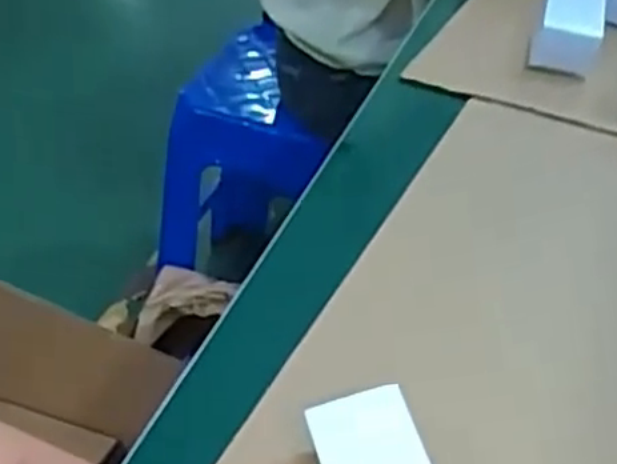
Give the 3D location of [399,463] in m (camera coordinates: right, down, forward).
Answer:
(0.036, 0.094, 0.354)

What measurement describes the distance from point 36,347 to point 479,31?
48.6cm

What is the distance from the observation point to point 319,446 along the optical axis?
1.186 ft

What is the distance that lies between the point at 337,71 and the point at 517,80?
1.325 feet

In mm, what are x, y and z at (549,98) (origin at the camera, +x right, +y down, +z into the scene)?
(173, -96, 662)

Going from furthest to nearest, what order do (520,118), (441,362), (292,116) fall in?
(292,116) > (520,118) > (441,362)

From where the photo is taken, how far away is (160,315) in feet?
3.773

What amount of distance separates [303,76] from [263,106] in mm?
114

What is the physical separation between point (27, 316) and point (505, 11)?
498 millimetres

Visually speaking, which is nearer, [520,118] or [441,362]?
[441,362]

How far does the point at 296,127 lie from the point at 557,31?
47.4 centimetres

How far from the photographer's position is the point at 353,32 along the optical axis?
1.013 meters

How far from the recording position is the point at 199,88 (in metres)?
1.145

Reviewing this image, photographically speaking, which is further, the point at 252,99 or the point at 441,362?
the point at 252,99

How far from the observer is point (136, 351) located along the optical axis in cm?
78.9

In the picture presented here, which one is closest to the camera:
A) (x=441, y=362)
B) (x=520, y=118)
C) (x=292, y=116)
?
(x=441, y=362)

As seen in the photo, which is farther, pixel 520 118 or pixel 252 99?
pixel 252 99

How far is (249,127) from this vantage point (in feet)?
3.759

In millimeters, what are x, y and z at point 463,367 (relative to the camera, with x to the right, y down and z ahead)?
(82, 73, 474)

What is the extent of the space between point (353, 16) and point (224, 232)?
0.681 meters

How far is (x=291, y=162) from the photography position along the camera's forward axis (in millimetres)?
1124

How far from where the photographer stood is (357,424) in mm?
363

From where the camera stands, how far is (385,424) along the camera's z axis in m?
0.363
